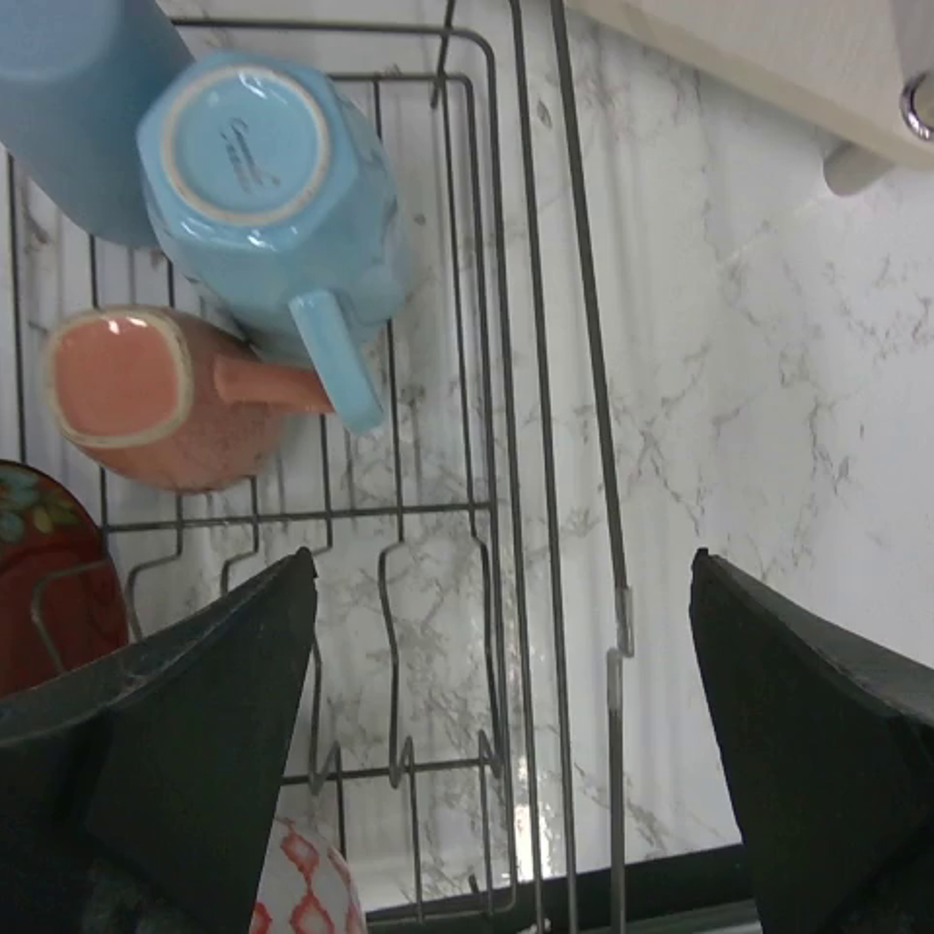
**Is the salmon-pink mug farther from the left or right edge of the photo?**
Right.

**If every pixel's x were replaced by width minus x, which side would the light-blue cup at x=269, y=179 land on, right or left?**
Right.

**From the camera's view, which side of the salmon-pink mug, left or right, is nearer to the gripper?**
Right.

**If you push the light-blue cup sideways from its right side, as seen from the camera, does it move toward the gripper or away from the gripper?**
Away from the gripper.

